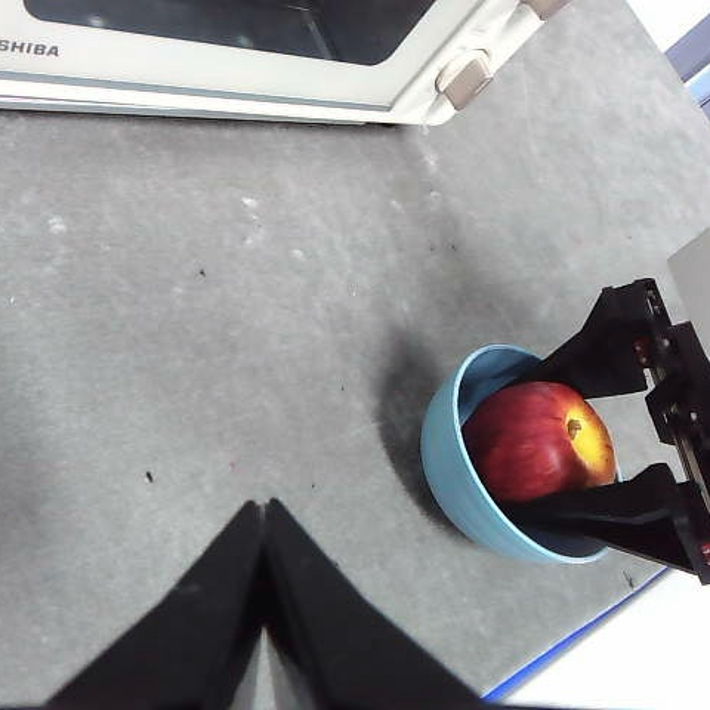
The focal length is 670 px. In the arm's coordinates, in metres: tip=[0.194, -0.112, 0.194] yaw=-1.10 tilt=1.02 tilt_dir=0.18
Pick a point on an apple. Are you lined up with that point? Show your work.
Apple: at (537, 440)
Where the gripper would land if it went straight down: (64, 673)
Offset right in the image: about 0.206 m
Offset up in the image: about 0.112 m
Image right, in the arm's axes = (cos(yaw), sin(yaw)) = (cos(-1.10), sin(-1.10)) = (0.454, -0.891)
Image up, in the arm's axes = (-sin(yaw), cos(yaw)) = (0.891, 0.454)
Move = offset right * image right + offset up * image up = 0.206 * (0.454, -0.891) + 0.112 * (0.891, 0.454) = (0.193, -0.133) m
New position = tip + move = (0.194, -0.112) + (0.193, -0.133) = (0.387, -0.245) m
Distance to move = sqrt(0.193^2 + (-0.133)^2) = 0.234 m
Lined up (within 0.02 m)? 0.234 >= 0.02, so no
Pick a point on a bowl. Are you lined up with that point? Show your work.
Bowl: at (494, 366)
Where the gripper would land if it went straight down: (64, 673)
Offset right in the image: about 0.210 m
Offset up in the image: about 0.169 m
Image right, in the arm's axes = (cos(yaw), sin(yaw)) = (cos(-1.10), sin(-1.10)) = (0.454, -0.891)
Image up, in the arm's axes = (-sin(yaw), cos(yaw)) = (0.891, 0.454)
Move = offset right * image right + offset up * image up = 0.210 * (0.454, -0.891) + 0.169 * (0.891, 0.454) = (0.246, -0.110) m
New position = tip + move = (0.194, -0.112) + (0.246, -0.110) = (0.440, -0.222) m
Distance to move = sqrt(0.246^2 + (-0.110)^2) = 0.269 m
Lined up (within 0.02 m)? 0.269 >= 0.02, so no
